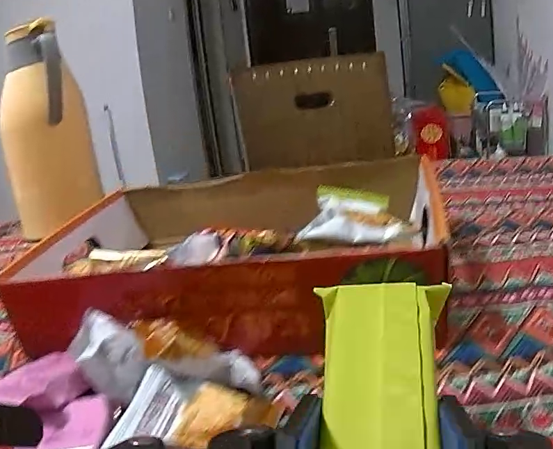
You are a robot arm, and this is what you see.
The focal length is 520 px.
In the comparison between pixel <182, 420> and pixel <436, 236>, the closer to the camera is pixel <182, 420>.
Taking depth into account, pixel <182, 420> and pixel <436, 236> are 18 centimeters apart.
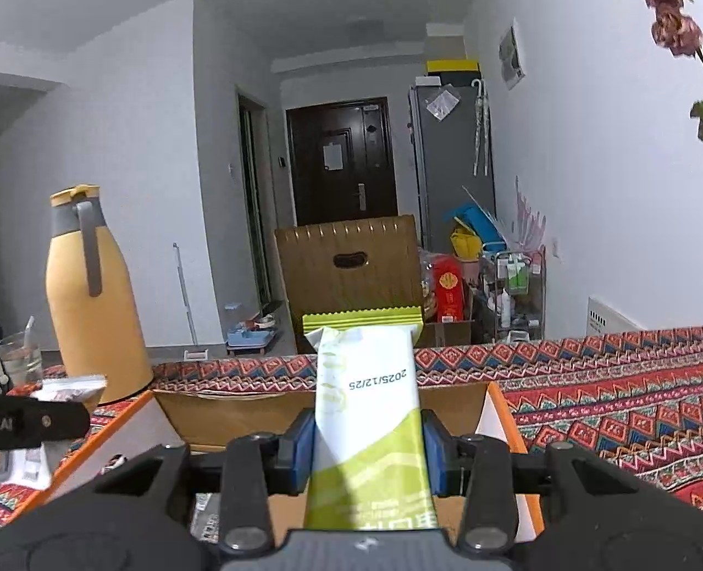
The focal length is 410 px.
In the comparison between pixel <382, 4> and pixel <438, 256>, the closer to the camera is pixel <438, 256>.
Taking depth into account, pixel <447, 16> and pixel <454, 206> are 181 centimeters apart.
